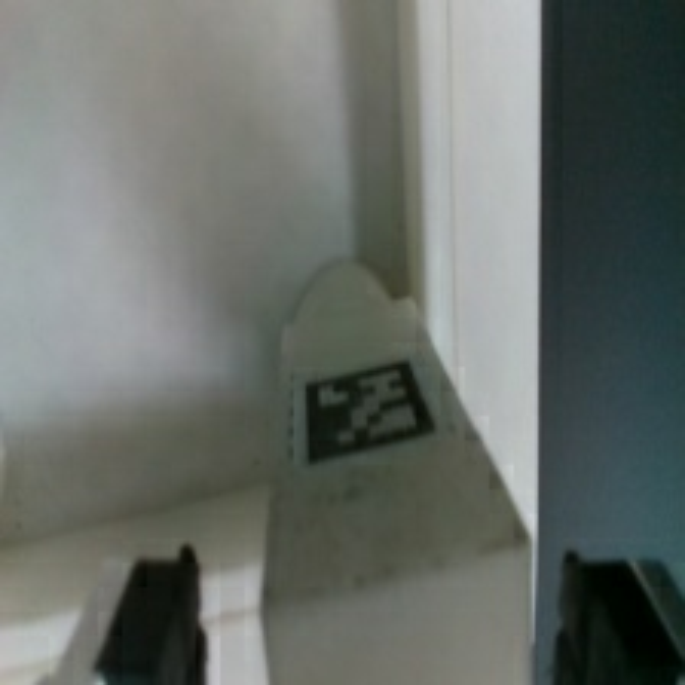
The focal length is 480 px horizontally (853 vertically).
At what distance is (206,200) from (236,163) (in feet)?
0.03

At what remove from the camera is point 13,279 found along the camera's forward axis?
0.13 metres

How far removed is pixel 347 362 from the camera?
98 millimetres

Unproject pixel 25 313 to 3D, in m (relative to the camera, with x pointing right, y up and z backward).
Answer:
(-0.088, 0.004, -0.133)

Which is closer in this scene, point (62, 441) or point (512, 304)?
point (512, 304)

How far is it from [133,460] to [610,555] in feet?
0.52

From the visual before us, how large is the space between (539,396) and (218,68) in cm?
11.1

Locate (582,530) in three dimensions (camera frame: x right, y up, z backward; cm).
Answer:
(8.0, -3.7, -16.4)

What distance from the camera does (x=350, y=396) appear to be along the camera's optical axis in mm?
92

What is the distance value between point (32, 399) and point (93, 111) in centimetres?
5.0

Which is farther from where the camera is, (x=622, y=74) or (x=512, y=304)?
(x=622, y=74)

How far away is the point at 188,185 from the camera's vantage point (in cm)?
13.2

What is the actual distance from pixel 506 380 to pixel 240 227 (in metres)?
0.07

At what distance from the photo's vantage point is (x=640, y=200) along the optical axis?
148mm

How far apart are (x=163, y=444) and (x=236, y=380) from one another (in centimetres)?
2.4

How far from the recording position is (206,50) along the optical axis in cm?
12.7

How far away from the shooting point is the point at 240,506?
0.464 feet

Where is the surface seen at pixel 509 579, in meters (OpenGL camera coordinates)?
(0.020, -0.017, -0.061)

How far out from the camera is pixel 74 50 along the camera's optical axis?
124mm

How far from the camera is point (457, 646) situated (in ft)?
0.20
